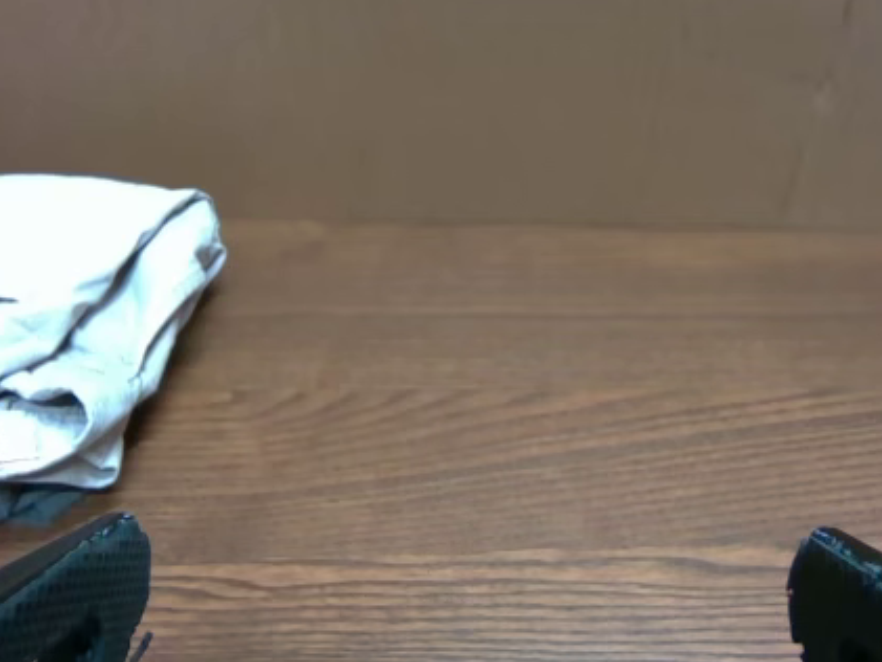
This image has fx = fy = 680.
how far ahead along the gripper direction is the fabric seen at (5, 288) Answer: Around 250 mm.
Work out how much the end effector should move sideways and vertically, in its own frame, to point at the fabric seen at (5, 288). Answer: 245 mm left and 72 mm down.
